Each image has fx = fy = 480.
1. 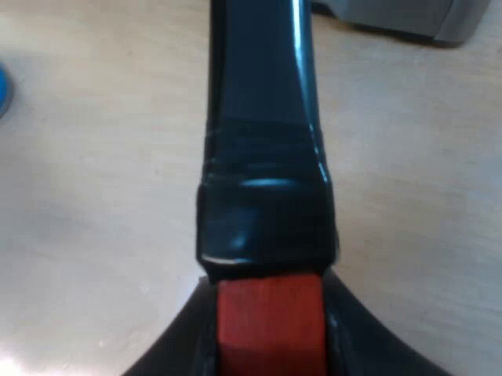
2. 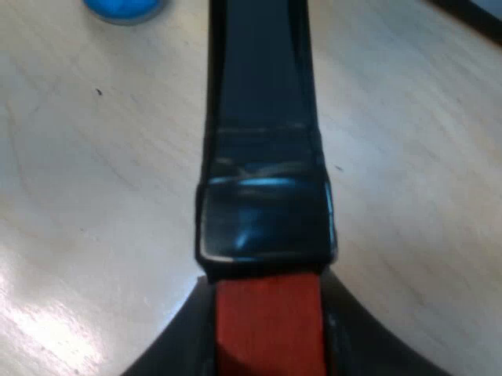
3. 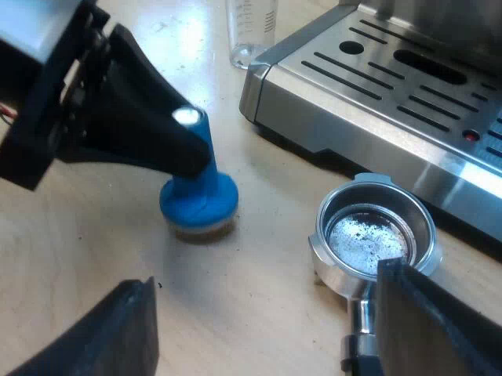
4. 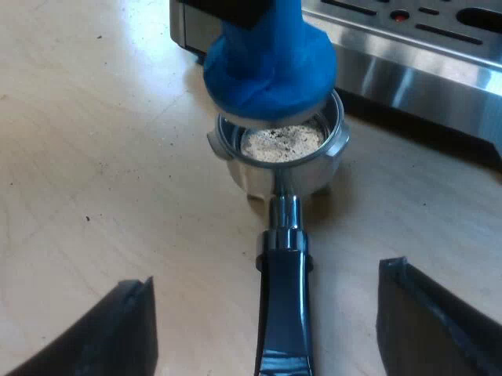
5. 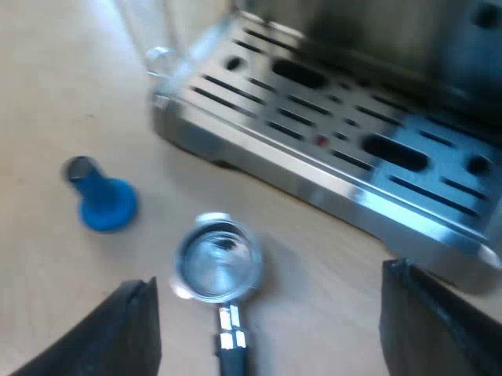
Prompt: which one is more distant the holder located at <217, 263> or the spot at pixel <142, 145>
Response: the spot at pixel <142, 145>

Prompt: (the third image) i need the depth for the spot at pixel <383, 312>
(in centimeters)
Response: 11.3 centimetres

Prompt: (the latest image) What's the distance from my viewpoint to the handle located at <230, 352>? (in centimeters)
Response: 33.0 centimetres

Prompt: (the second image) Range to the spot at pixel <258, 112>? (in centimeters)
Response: 9.2 centimetres

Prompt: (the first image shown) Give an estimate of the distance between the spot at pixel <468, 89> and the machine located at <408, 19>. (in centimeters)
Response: 6.1 centimetres

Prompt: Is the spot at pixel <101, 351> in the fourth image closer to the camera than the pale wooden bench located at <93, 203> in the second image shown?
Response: yes

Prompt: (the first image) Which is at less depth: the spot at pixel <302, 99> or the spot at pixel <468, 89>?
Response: the spot at pixel <302, 99>

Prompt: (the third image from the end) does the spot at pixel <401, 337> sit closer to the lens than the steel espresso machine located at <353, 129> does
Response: yes

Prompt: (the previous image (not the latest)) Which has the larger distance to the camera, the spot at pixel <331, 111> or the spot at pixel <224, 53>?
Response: the spot at pixel <331, 111>

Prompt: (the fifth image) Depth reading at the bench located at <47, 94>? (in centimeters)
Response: 51.0 centimetres

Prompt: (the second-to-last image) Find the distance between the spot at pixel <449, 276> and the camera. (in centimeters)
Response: 23.0 centimetres

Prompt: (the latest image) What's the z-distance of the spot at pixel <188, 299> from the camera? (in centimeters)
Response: 38.8 centimetres

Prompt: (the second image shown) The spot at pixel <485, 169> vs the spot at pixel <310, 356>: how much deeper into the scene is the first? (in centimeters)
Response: 16.4 centimetres

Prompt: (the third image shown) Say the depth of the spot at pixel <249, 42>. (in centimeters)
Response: 42.1 centimetres

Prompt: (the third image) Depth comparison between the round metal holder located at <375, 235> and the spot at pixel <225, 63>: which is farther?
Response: the spot at pixel <225, 63>

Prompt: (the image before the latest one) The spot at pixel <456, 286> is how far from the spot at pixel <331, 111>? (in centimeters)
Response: 10.1 centimetres

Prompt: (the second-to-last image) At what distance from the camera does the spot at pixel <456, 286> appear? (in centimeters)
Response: 22.7 centimetres

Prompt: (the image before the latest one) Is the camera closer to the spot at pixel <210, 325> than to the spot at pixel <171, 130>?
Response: yes

